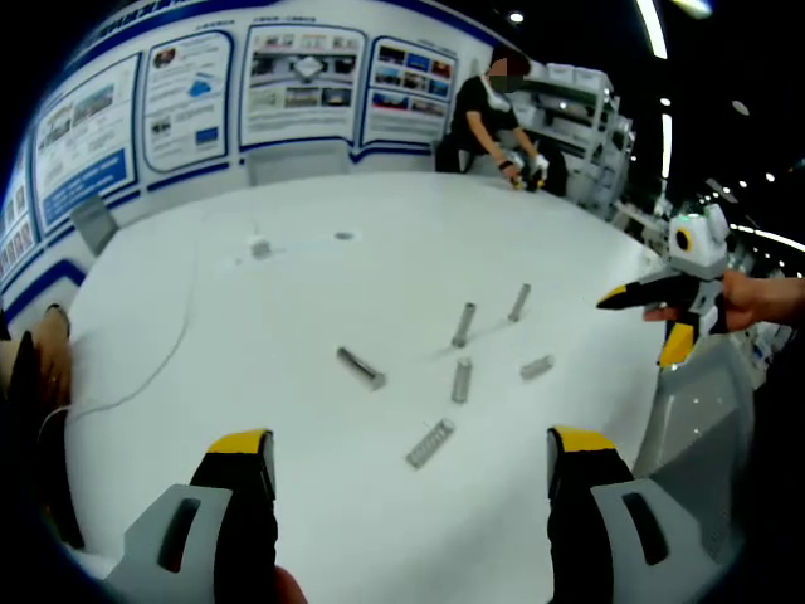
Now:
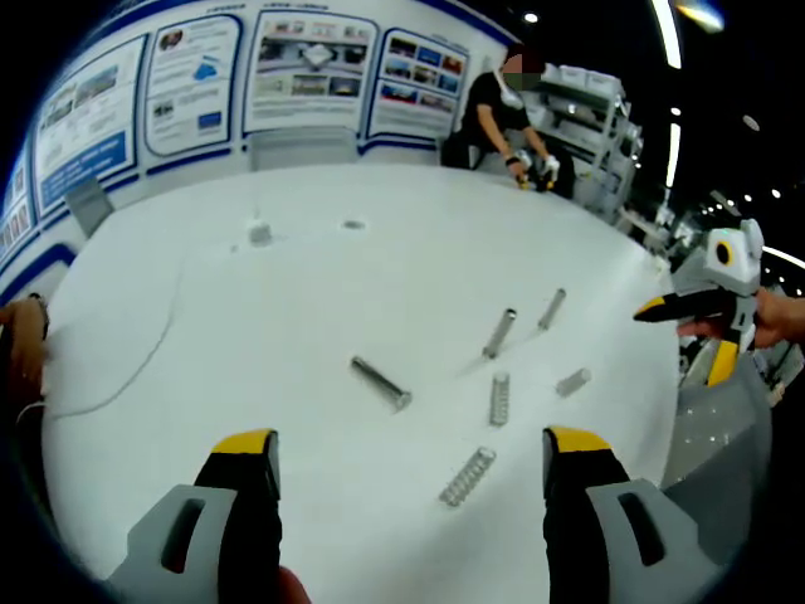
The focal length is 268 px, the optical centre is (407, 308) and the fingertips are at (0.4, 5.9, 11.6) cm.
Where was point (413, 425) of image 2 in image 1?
[385, 402]
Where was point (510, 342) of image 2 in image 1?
[476, 332]
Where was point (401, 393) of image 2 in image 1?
[375, 375]
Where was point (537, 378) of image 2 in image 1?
[501, 363]
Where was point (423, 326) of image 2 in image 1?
[400, 321]
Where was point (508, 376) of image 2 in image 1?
[471, 361]
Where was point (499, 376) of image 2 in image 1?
[463, 361]
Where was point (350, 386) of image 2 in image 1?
[335, 373]
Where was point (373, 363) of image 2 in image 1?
[355, 351]
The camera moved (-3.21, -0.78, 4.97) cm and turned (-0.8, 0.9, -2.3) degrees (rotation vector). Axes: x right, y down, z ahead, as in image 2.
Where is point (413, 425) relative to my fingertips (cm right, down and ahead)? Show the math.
In image 1: (385, 402)
Lens distortion: small
Without the rotation = (385, 402) rotated by (0.8, -0.9, 2.3) degrees = (377, 397)
Parallax in x = 377 - 413 = -36 px
Pixels from centre = 377 - 407 = -30 px
Depth = (focal length * move right - pixels from centre * move ahead) / parallax = (268 * (-3.21) - (-30) * 4.97) / (-36) = (-860.28 - (-149.1)) / (-36) = -711.18 / (-36) = 19.8 cm
Right of the camera ~ 0.5 cm
Down from the camera ~ 9.3 cm
Offset = (right, down, depth) - fingertips = (0.5, 9.3, 19.8) - (0.4, 5.9, 11.6) = (0.1, 3.4, 8.2) cm
Between the fingers? no
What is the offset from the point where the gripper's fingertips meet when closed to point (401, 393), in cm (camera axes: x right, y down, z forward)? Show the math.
In image 1: (375, 375)
Lens distortion: small
Without the rotation = (375, 375) rotated by (0.8, -0.9, 2.3) degrees = (368, 370)
Parallax in x = 368 - 401 = -33 px
Pixels from centre = 368 - 407 = -39 px
Depth = (focal length * move right - pixels from centre * move ahead) / parallax = (268 * (-3.21) - (-39) * 4.97) / (-33) = (-860.28 - (-193.83)) / (-33) = -666.45 / (-33) = 20.2 cm
Right of the camera ~ -0.4 cm
Down from the camera ~ 6.6 cm
Offset = (right, down, depth) - fingertips = (-0.4, 6.6, 20.2) - (0.4, 5.9, 11.6) = (-0.8, 0.7, 8.6) cm
Between the fingers? no
